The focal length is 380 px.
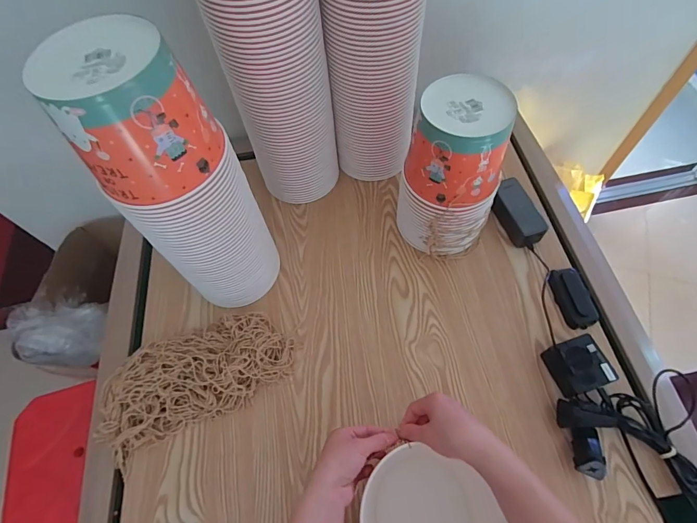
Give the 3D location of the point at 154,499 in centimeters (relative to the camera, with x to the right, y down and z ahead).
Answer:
(-29.0, 35.6, 57.0)

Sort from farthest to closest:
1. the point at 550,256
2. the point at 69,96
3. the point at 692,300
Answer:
the point at 692,300 → the point at 550,256 → the point at 69,96

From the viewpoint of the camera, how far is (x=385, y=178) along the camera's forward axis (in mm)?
822

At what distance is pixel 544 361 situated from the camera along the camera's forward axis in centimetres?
62.7

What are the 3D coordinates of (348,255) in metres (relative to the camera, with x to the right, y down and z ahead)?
(0.001, -0.012, 0.741)

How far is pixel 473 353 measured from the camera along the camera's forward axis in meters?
0.639

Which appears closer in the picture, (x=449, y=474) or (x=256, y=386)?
(x=449, y=474)

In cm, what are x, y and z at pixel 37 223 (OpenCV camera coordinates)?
(-89.5, -10.9, 109.4)

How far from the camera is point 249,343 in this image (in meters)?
0.621

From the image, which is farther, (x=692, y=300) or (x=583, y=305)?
(x=692, y=300)

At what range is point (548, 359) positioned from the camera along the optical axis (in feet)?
2.021

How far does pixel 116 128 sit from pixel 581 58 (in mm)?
1217

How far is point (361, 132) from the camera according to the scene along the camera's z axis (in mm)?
734

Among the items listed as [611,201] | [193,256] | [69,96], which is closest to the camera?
[69,96]

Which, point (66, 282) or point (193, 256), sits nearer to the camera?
point (193, 256)

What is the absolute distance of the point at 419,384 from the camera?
62.2cm

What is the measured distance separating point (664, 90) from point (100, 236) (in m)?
1.721

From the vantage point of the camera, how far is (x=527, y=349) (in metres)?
0.636

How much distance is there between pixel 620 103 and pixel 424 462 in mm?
1168

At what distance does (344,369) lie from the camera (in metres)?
0.640

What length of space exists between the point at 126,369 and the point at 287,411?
265 mm

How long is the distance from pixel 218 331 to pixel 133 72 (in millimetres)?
426

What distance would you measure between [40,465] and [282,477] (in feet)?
1.999
